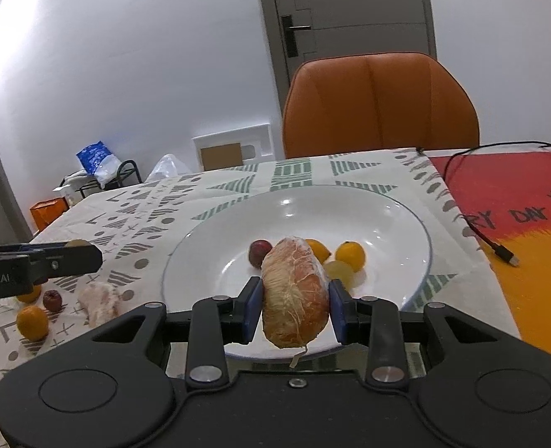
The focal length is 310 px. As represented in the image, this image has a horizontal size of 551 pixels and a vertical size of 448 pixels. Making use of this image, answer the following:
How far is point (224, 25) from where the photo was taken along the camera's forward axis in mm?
1401

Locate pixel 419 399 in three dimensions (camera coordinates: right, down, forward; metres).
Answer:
(0.026, 0.033, 0.047)

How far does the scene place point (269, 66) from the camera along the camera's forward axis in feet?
4.924

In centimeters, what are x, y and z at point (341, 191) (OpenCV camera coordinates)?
(6.3, -3.1, 29.5)

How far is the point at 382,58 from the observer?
67.6cm

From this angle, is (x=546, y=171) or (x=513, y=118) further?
(x=513, y=118)

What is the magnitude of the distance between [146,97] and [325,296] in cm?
190.3

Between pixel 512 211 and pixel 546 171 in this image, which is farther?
pixel 546 171

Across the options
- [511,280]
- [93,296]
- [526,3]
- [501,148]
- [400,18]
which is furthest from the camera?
[400,18]

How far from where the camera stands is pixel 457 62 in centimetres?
111.4

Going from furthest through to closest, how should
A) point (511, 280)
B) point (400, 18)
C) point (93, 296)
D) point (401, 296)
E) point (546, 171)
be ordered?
point (400, 18) > point (546, 171) > point (93, 296) > point (511, 280) > point (401, 296)

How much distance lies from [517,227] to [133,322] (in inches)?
13.22

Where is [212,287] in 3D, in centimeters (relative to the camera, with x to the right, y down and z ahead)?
(-5.3, 5.4, 25.4)

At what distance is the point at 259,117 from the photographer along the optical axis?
165.0cm

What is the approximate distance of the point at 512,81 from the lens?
72.9 centimetres

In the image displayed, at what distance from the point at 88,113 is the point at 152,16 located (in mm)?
788

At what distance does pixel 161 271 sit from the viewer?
30.0 centimetres

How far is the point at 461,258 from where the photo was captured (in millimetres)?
218

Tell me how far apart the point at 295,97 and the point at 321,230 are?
0.466 m

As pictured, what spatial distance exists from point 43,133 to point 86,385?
2623 mm

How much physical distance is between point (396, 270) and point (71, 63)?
229.3 centimetres

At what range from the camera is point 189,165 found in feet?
6.040
